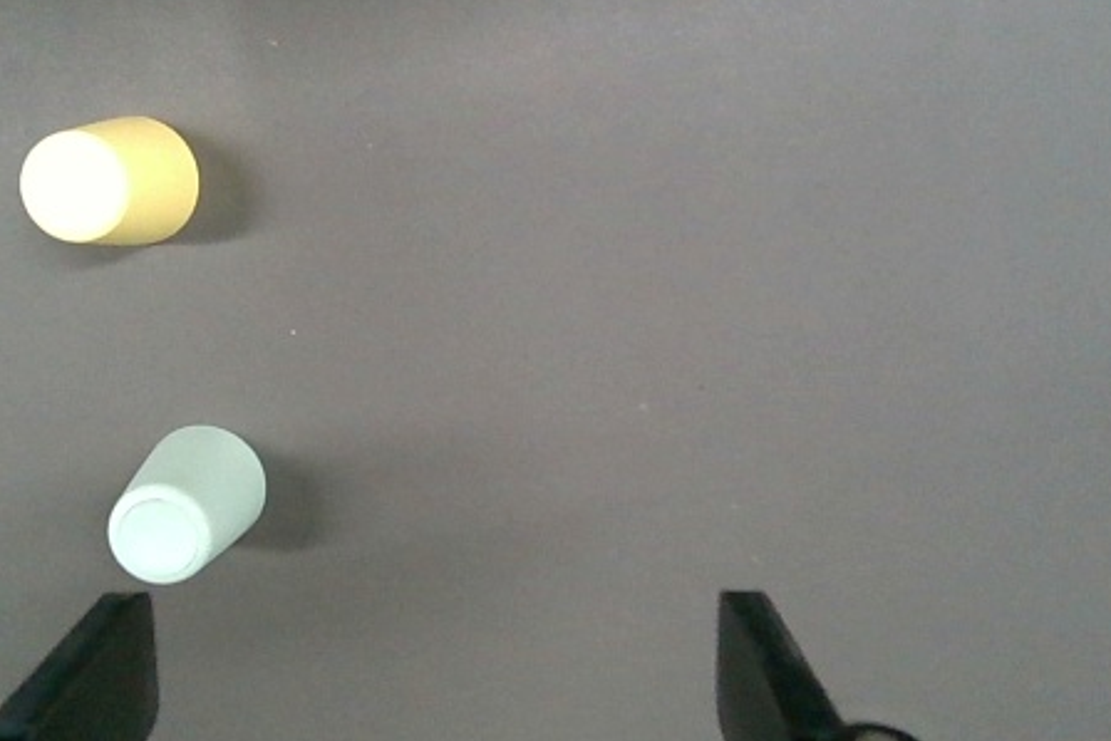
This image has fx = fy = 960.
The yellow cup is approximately 0.068 m in width.
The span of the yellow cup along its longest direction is 0.099 m.
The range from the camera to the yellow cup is 0.482 m.
